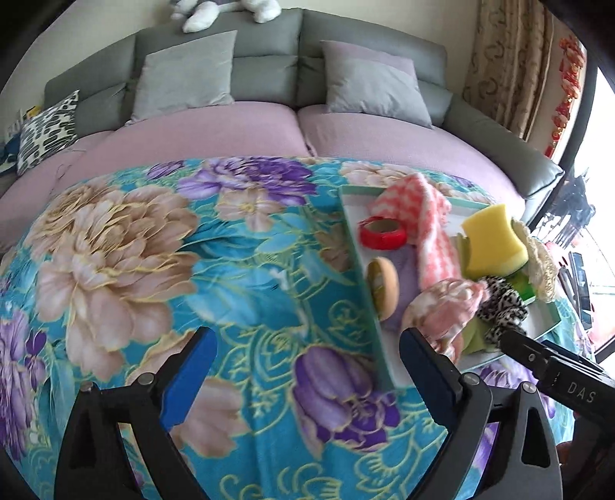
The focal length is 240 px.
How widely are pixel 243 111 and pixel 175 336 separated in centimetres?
64.7

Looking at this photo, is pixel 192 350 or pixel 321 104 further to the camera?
pixel 321 104

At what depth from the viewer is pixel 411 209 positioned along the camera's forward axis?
25.4cm

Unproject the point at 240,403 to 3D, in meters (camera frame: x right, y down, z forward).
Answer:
(-0.048, 0.100, 0.145)

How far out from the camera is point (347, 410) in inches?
5.90

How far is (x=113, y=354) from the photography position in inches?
5.78

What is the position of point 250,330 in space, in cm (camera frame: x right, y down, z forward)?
(-4.5, 5.3, 18.3)

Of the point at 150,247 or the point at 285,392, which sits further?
the point at 150,247

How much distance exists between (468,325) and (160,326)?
0.282 m

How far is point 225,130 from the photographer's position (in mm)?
460

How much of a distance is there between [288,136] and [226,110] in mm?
261

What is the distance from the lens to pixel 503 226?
198mm

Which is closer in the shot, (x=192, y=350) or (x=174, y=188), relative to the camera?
(x=192, y=350)

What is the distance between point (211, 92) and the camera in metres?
0.589

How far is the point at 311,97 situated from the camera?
0.775m

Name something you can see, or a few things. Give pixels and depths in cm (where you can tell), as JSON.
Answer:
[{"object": "teal tray", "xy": [379, 339], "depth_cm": 15.9}, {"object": "mauve couch", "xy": [231, 131], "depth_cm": 45.7}, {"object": "leopard scrunchie", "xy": [500, 304], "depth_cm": 17.3}, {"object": "red tape roll", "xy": [383, 233]}, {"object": "pink scrunchie", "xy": [442, 308], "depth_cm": 14.7}, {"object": "blanket", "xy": [173, 269], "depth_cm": 20.6}]

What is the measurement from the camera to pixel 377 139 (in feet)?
1.675

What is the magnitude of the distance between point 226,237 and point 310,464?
22.6 cm
